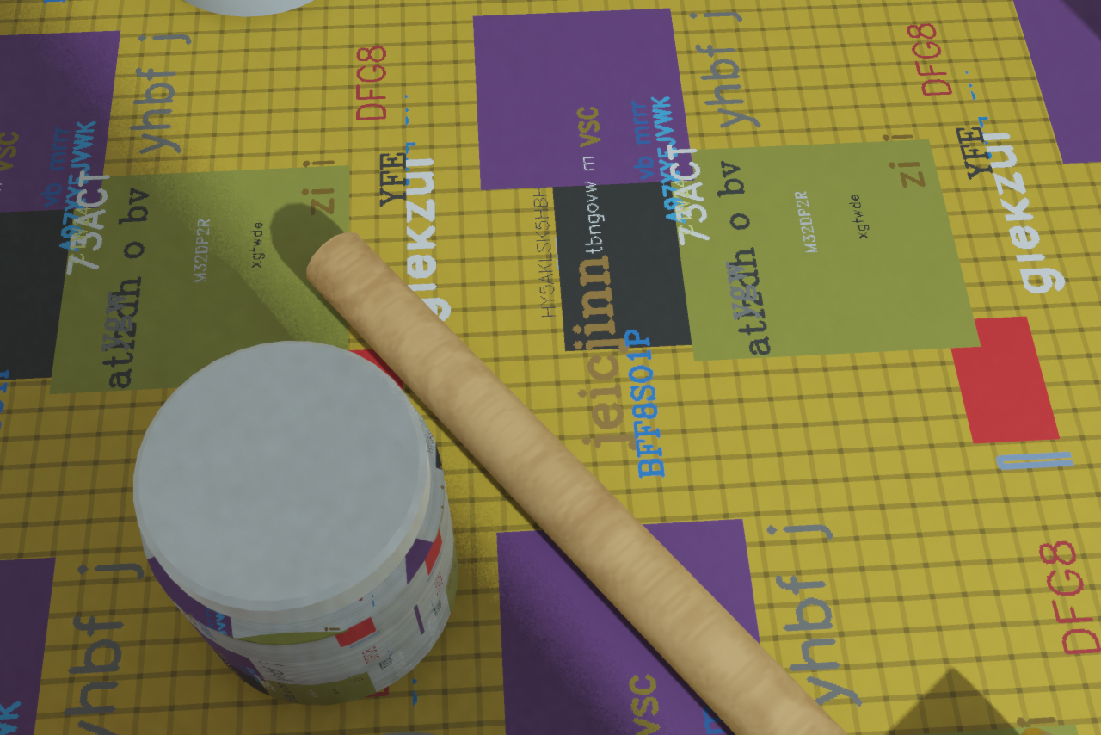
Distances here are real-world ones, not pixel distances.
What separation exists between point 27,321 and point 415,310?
0.146m

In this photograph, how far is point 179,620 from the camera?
0.415m

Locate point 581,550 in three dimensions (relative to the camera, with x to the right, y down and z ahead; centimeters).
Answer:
(1.0, 5.8, 40.5)

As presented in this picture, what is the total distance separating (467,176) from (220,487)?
0.204 meters

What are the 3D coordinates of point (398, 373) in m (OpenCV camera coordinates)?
(-0.053, 0.002, 0.441)

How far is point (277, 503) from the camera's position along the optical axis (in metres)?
0.331

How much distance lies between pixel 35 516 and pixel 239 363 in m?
0.130

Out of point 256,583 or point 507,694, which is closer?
point 256,583

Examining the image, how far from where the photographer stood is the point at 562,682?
0.406 m

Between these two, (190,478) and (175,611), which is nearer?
(190,478)

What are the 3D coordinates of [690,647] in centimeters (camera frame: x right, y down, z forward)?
(4.3, 8.5, 38.8)

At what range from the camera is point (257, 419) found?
34.2cm

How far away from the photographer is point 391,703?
15.86 inches

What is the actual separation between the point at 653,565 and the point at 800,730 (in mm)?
66

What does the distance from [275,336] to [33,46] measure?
0.583 feet

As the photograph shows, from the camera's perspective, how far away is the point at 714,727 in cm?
40.0

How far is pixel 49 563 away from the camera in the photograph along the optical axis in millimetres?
423

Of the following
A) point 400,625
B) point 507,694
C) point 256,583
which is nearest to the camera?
point 256,583

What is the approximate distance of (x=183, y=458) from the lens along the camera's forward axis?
1.106 ft

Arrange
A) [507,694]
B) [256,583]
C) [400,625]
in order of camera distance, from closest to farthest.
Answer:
[256,583]
[400,625]
[507,694]

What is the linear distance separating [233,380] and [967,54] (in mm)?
344

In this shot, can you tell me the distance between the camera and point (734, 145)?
0.506 metres
